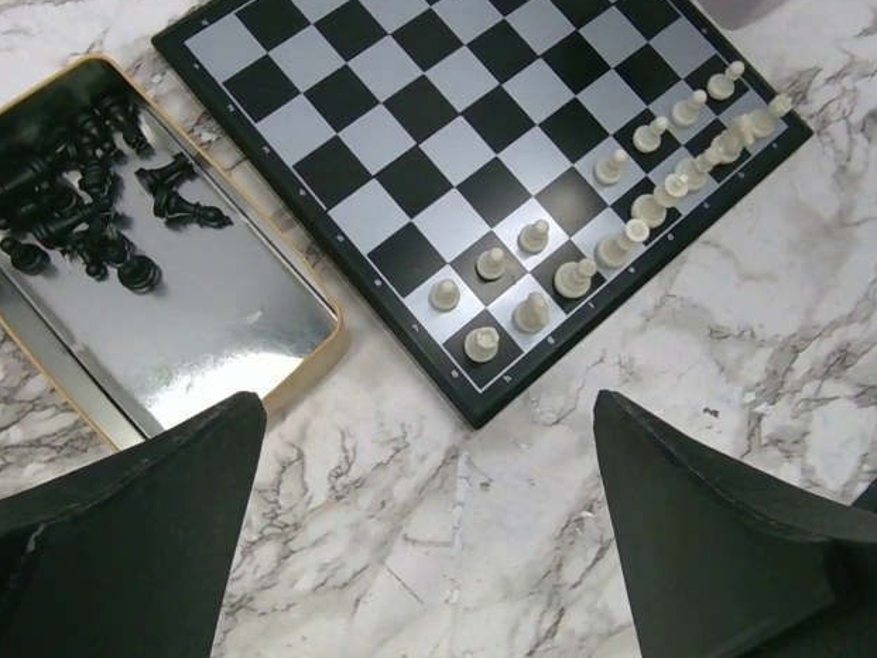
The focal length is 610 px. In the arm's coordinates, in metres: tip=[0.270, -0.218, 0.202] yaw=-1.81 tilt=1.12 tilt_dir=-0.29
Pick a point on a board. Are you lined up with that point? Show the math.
Board: pixel (422, 103)
Going straight down, the gripper lands at: (402, 446)
Error right in the picture ≈ 0.008 m
Error up in the picture ≈ 0.191 m
Picture right, in the arm's axes = (cos(yaw), sin(yaw)) = (cos(-1.81), sin(-1.81)) = (-0.237, -0.972)
Picture up, in the arm's axes = (-sin(yaw), cos(yaw)) = (0.972, -0.237)
Move = error right × picture right + error up × picture up = 0.008 × (-0.237, -0.972) + 0.191 × (0.972, -0.237) = (0.184, -0.053) m
Target = tip + move = (0.270, -0.218) + (0.184, -0.053) = (0.454, -0.271) m
Distance to move = √(0.184² + (-0.053)²) = 0.191 m
Lined up (within 0.02 m)? 0.191 ≥ 0.02, so no
